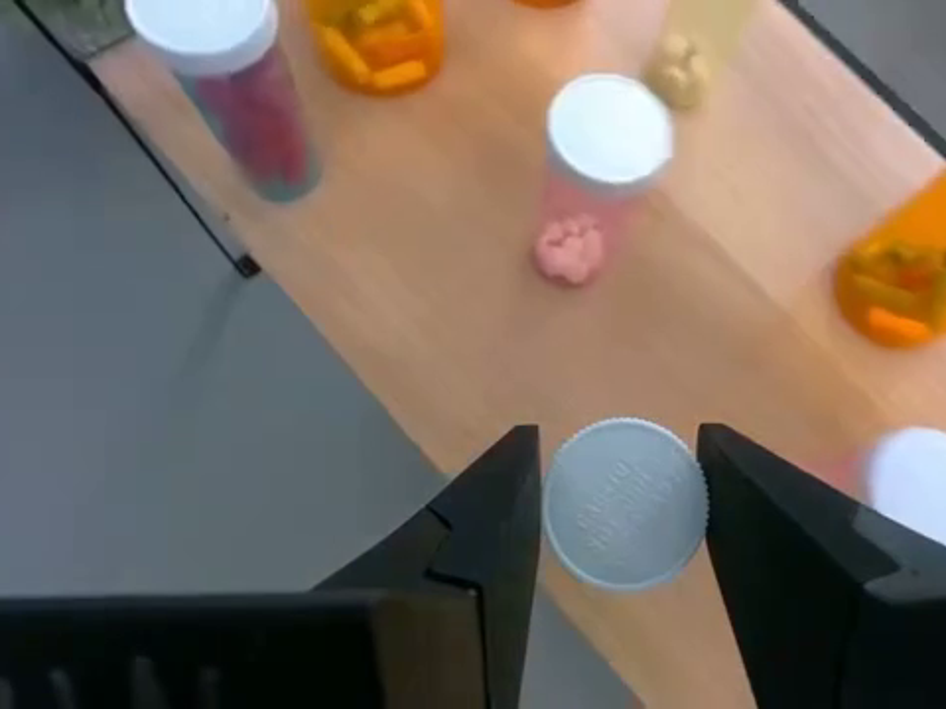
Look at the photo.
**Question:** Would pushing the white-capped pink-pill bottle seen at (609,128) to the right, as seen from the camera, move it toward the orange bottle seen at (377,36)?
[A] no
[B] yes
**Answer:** [A]

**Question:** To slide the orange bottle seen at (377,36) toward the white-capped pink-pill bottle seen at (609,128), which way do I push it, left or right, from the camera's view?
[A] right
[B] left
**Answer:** [A]

